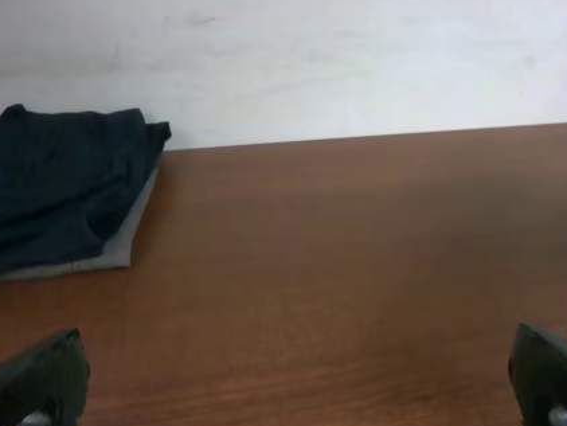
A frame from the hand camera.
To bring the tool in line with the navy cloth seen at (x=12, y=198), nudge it left.
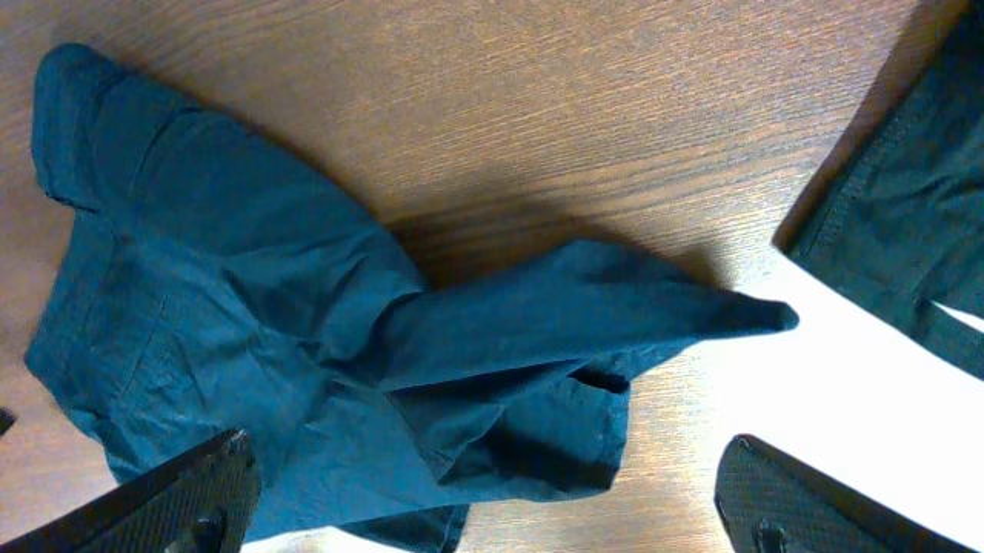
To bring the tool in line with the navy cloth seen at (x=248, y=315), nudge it left.
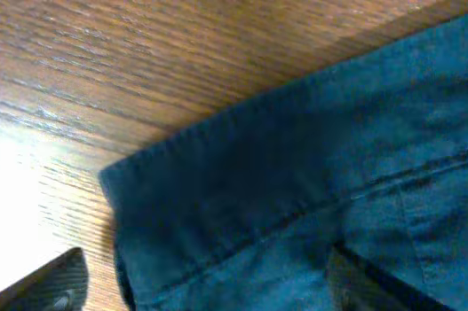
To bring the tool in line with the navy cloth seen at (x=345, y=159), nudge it right.
